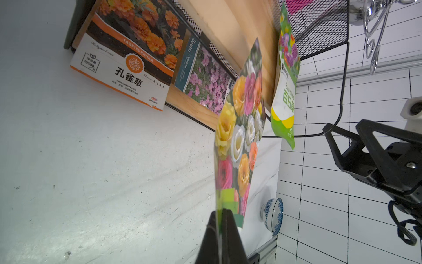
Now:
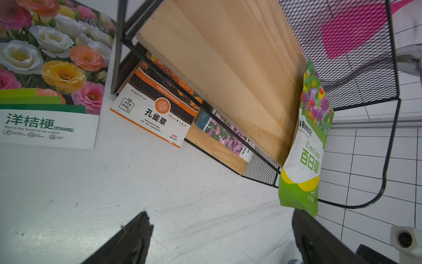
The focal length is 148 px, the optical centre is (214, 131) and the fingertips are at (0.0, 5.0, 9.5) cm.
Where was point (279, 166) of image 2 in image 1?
[265, 111]
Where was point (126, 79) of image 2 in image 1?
[81, 29]
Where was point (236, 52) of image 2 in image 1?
out of view
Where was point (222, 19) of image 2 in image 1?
out of view
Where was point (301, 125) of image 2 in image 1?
[281, 67]
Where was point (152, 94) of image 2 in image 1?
[120, 49]
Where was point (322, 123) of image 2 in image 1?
[293, 69]
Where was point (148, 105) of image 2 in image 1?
[117, 63]
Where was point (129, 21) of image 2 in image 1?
out of view
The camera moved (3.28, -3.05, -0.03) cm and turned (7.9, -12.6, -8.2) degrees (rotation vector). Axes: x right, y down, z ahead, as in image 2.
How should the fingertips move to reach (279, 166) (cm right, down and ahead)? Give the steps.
In image 1: (265, 111)
Lens distortion: small, but non-square pixels can throw off triangulation
Depth ≈ 19.9 cm
Right of the camera ≈ 8.7 cm
Down from the camera ≈ 4.4 cm
Offset = (right, down, depth) - fingertips = (8.7, 4.4, 19.9) - (0.0, 5.0, 9.5) = (8.7, -0.6, 10.4) cm
Between the fingers? no
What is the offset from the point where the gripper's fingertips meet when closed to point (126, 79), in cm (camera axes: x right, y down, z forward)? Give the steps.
In image 1: (81, 29)
Lens distortion: small
With the camera's turn undone = (81, 29) rotated by (-7.9, 12.6, 8.2) degrees = (149, 56)
Disparity in x = 149 - 126 = 23 px
Pixels from centre = 149 - 214 = -65 px
Depth = (focal length · move right - pixels from centre · move ahead) / disparity = (148 · 3.28 - (-65) · (-0.03)) / 23 = (485.44 - 1.95) / 23 = 483.49 / 23 = 21.0 cm
Right of the camera ≈ -12.6 cm
Down from the camera ≈ -6.9 cm
Offset = (right, down, depth) - fingertips = (-12.6, -6.9, 21.0) - (0.0, 5.0, 9.5) = (-12.6, -11.9, 11.5) cm
Between the fingers? no
